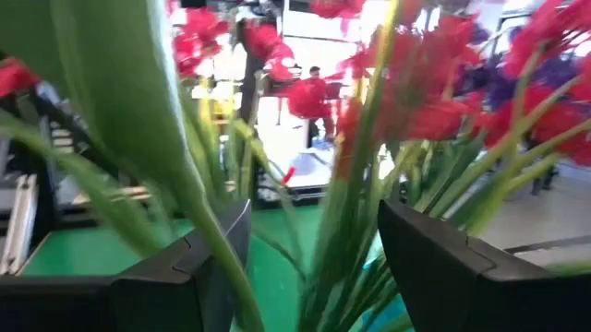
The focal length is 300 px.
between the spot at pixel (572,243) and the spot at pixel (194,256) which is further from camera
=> the spot at pixel (572,243)
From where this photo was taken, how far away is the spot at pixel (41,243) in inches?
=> 19.7 inches
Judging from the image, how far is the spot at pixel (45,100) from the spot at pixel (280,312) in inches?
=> 19.2 inches
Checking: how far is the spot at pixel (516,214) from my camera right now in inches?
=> 104.8 inches
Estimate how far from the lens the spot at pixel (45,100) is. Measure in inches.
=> 18.7 inches
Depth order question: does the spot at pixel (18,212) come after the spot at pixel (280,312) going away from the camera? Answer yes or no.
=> yes
